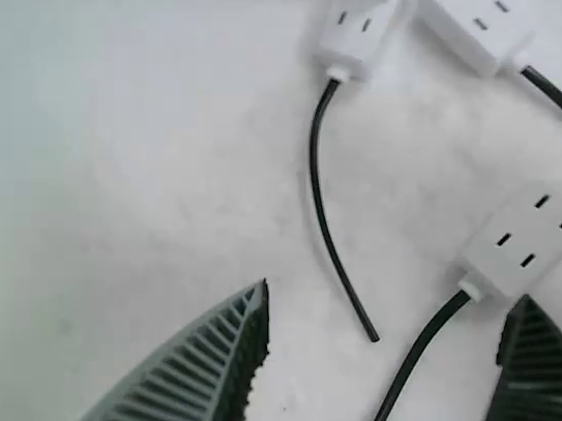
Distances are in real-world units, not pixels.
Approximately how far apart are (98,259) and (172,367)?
139 mm

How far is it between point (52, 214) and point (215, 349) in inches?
6.21

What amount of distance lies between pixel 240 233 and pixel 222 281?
0.075 feet

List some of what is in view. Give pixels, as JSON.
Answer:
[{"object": "socket", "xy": [523, 237]}]

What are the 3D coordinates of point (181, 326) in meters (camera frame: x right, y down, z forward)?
(-0.044, 0.051, 0.209)

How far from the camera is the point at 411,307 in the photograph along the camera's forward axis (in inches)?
7.50

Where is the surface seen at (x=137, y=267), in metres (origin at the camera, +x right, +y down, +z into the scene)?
(-0.065, 0.026, 0.215)

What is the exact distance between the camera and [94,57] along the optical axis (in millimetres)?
226

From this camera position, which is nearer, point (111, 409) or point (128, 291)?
point (111, 409)

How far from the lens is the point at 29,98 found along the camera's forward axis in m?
0.231

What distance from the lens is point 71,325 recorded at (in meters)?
0.218

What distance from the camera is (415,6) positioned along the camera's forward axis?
0.639 feet

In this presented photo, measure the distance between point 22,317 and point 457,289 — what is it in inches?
7.71

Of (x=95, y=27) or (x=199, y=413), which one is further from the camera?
(x=95, y=27)

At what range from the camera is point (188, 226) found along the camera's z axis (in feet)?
0.695

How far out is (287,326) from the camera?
0.653 ft

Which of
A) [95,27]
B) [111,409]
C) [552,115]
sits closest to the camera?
[111,409]

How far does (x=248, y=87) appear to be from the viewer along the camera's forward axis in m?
0.211
